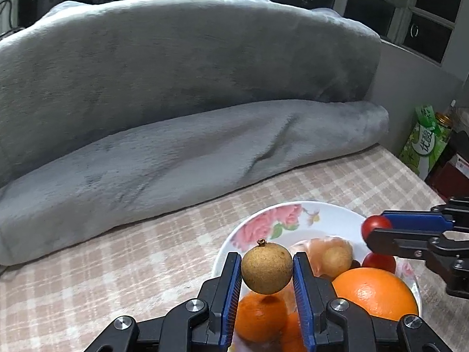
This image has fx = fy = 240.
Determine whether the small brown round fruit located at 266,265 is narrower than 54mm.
Yes.
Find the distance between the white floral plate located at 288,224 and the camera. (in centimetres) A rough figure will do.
About 22cm.
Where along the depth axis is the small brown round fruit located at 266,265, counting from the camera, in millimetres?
I'd estimate 106mm.
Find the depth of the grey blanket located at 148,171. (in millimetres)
Maybe 205mm.
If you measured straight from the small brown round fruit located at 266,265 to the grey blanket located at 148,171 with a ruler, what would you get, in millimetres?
Approximately 157mm.
